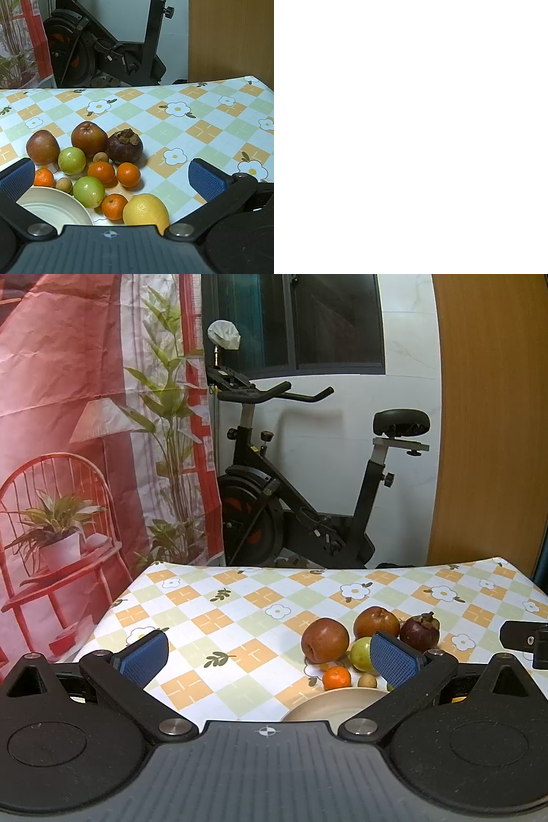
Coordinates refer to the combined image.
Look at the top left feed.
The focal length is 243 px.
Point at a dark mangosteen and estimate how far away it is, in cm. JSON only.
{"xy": [124, 146], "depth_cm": 36.7}
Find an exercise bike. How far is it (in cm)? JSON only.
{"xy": [99, 43], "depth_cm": 119.3}
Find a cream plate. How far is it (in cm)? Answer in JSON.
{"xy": [55, 208], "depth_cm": 32.3}
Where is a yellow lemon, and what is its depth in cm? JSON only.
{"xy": [146, 210], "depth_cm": 26.5}
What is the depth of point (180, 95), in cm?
55.0
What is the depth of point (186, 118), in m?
0.484
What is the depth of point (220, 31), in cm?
56.1
